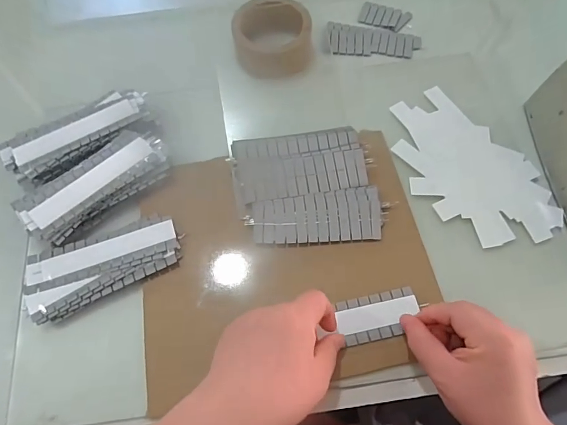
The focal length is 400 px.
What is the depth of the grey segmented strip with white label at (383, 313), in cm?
36.6
